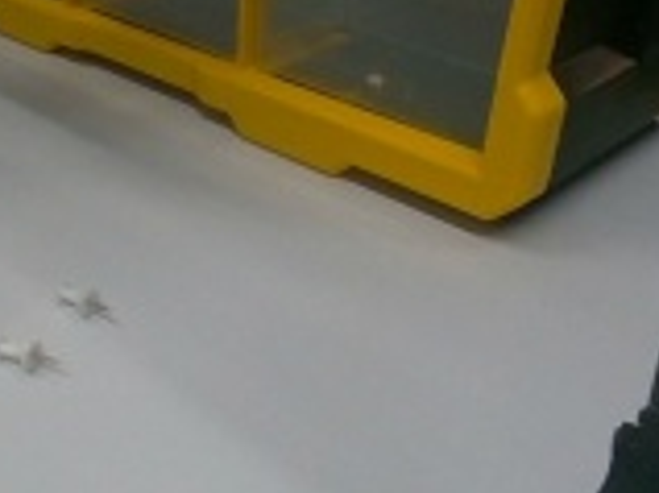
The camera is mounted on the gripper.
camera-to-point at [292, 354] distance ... 26.8 cm.
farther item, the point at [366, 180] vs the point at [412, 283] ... The point at [366, 180].
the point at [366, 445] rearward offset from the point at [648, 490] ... 15.3 cm.
